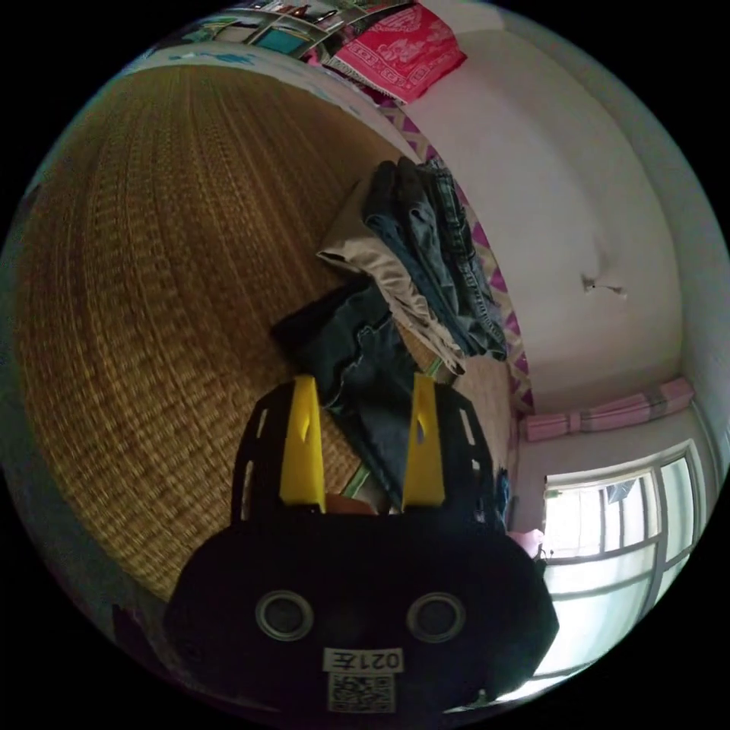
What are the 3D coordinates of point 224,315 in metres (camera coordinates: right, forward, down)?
(-0.133, 0.168, -0.054)

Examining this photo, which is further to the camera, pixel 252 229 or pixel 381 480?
pixel 381 480

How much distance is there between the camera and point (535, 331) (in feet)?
5.98

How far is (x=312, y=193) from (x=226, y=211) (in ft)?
0.58

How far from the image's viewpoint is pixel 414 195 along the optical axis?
0.840ft

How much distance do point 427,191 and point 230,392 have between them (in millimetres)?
379

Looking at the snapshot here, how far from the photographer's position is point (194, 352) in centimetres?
14.3

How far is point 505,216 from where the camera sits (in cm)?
141.6

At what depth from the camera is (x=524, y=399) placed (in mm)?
2184

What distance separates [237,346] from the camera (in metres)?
0.18

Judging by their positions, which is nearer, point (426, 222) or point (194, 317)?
point (194, 317)

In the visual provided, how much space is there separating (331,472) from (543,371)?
265.4 centimetres

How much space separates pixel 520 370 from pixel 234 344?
263.9 cm

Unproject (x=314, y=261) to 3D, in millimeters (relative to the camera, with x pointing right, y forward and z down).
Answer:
(-74, 266, -152)

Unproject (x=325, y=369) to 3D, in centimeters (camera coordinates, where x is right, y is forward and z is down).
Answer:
(-4.7, 22.9, -0.4)

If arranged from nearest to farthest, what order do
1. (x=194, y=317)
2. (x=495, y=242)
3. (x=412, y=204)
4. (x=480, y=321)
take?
(x=194, y=317)
(x=412, y=204)
(x=480, y=321)
(x=495, y=242)

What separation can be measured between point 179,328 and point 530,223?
2390 mm

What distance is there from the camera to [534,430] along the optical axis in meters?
1.89

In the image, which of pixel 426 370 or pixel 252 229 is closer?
pixel 252 229

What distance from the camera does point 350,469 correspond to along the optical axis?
0.831 feet

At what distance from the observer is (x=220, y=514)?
0.431ft

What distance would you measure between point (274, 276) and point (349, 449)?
224 millimetres

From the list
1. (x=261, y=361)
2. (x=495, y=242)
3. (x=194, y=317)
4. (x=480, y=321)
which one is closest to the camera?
(x=194, y=317)
